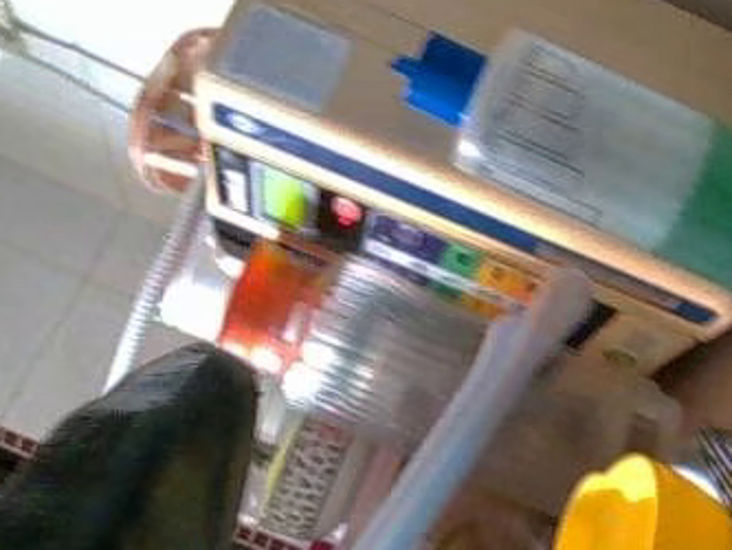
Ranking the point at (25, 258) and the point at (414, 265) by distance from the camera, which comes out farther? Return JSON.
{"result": "point at (25, 258)"}
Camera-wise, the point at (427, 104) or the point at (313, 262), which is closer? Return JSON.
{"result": "point at (427, 104)"}
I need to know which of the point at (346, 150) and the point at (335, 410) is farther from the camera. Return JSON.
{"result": "point at (335, 410)"}
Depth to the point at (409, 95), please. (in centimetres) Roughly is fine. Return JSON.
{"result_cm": 36}
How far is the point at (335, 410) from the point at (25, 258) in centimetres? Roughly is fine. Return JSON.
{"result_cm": 70}
